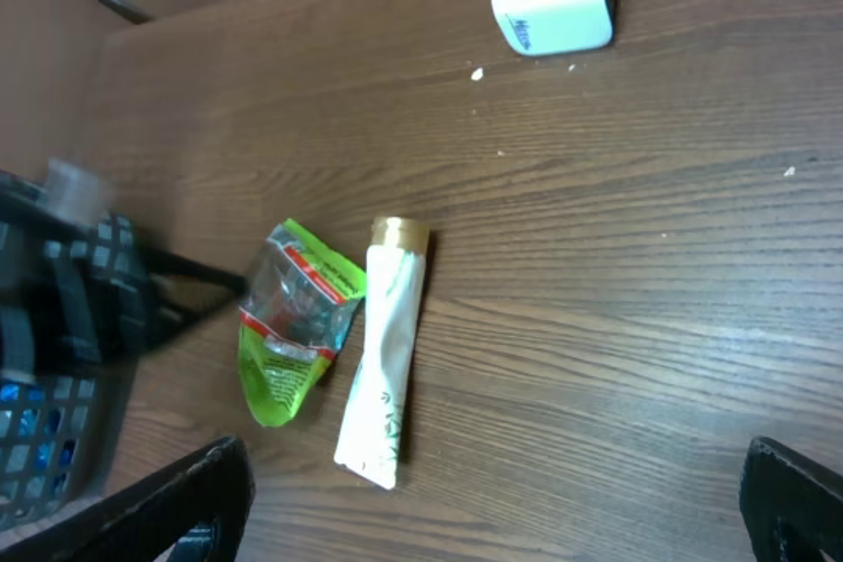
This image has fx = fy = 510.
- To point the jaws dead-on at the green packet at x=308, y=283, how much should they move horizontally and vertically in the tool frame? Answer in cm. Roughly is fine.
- 17 centimeters to the left, 12 centimeters down
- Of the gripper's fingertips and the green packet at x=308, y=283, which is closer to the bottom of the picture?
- the gripper's fingertips
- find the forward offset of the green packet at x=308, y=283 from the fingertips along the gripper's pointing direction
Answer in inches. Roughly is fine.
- approx. 14 inches
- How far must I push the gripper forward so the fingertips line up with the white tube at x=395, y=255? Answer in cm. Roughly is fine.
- approx. 31 centimeters
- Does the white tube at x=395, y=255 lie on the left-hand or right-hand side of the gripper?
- left
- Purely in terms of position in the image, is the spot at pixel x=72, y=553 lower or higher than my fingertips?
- lower
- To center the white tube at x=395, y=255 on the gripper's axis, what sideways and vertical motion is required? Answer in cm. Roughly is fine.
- 8 centimeters to the left, 8 centimeters down
